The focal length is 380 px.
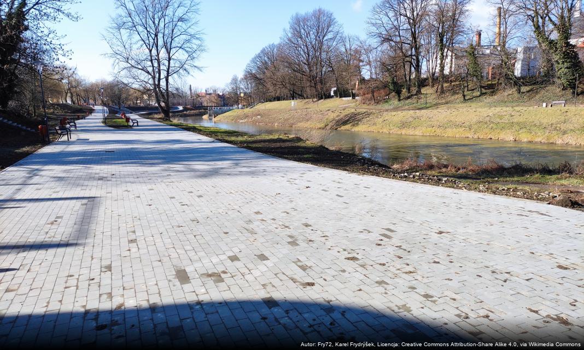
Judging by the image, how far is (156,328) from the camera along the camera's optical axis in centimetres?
315

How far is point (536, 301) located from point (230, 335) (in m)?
2.85

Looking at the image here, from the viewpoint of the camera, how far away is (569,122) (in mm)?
22656

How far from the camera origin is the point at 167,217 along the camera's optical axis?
630 centimetres

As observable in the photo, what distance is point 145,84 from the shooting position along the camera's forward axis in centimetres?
3969

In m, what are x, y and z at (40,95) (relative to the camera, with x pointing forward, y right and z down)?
(41.38, -27.65, -8.69)

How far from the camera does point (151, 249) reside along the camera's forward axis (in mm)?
4875

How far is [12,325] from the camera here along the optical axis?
10.5 ft

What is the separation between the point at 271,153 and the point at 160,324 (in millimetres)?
12737

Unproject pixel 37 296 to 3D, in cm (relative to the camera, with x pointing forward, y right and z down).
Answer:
(368, -249, 119)

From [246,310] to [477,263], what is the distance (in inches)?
110

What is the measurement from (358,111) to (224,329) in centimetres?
3971

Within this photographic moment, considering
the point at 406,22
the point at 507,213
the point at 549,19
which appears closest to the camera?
the point at 507,213

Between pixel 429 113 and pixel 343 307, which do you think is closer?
pixel 343 307

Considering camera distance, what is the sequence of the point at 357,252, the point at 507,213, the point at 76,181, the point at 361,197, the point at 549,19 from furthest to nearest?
1. the point at 549,19
2. the point at 76,181
3. the point at 361,197
4. the point at 507,213
5. the point at 357,252

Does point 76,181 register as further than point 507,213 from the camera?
Yes

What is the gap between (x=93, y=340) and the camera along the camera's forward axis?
9.78 ft

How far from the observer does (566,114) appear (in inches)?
926

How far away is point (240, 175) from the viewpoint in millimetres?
10469

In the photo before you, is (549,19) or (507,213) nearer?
(507,213)

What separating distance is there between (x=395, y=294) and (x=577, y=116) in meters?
25.4

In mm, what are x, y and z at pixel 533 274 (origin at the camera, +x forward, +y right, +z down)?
(4113, 2641, 1086)

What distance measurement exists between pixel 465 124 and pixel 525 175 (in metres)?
17.4
